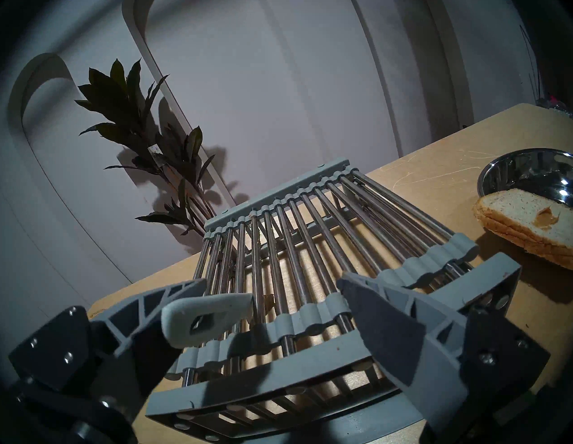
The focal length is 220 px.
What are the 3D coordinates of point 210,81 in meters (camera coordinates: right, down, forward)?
(-0.508, -0.940, 1.354)

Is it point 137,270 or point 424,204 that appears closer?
point 424,204

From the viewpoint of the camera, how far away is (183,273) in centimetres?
40.1

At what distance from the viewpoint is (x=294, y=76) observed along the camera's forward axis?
4.630 ft

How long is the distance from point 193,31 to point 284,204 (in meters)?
1.635

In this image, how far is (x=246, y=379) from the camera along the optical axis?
10.0 centimetres

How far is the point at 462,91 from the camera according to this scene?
1.481m

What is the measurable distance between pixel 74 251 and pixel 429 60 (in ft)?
10.823

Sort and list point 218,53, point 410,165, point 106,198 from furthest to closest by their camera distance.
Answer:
1. point 106,198
2. point 218,53
3. point 410,165

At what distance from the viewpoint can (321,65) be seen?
1.265 metres

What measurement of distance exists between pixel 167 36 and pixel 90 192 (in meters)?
1.296

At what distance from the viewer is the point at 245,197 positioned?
175.6cm

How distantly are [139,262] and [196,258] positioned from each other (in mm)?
1860

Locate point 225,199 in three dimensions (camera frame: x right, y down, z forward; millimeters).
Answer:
(-433, -158, 1548)

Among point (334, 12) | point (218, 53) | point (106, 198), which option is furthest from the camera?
point (106, 198)

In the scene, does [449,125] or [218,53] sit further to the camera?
[449,125]

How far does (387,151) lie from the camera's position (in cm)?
157.7

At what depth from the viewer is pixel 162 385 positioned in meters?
0.214

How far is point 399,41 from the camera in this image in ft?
4.549

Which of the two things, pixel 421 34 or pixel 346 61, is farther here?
pixel 421 34

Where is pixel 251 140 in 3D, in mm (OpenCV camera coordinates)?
(-254, -594, 1567)

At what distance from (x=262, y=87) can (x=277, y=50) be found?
0.266m

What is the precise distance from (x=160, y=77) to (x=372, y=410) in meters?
1.786
